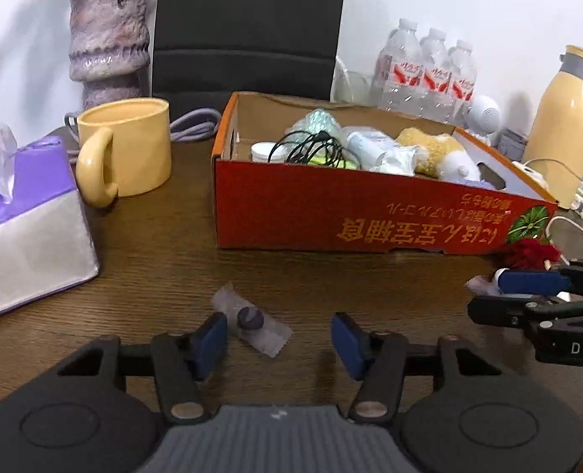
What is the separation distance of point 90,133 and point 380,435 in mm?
287

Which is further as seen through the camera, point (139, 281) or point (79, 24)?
point (79, 24)

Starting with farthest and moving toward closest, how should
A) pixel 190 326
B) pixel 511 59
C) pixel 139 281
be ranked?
pixel 511 59 > pixel 139 281 > pixel 190 326

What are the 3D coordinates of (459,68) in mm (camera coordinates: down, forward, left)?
(-310, 456, -312)

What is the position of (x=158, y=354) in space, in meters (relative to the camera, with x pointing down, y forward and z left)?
(0.034, 0.081, 0.039)

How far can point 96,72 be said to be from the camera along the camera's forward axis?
0.334 metres

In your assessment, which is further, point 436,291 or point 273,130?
point 273,130

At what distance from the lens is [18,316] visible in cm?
14.2

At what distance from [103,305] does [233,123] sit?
0.705 feet

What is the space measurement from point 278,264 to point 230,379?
93 millimetres

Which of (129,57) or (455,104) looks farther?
(455,104)

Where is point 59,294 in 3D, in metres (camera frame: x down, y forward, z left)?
(0.038, 0.165, 0.154)

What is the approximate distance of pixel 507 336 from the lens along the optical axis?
0.599ft

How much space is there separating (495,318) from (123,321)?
0.735 feet

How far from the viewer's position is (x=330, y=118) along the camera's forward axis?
1.078 ft

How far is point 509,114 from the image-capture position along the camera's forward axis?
0.554 m

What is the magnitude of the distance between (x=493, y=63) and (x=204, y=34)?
22.42 inches

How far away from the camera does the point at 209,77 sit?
0.381 meters

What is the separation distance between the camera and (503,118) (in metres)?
0.561

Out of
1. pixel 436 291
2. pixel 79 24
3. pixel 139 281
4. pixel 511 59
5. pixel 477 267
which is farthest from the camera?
pixel 511 59

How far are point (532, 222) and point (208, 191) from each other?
12.60 inches

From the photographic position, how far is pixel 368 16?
0.435 meters

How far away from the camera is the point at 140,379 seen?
0.132 meters
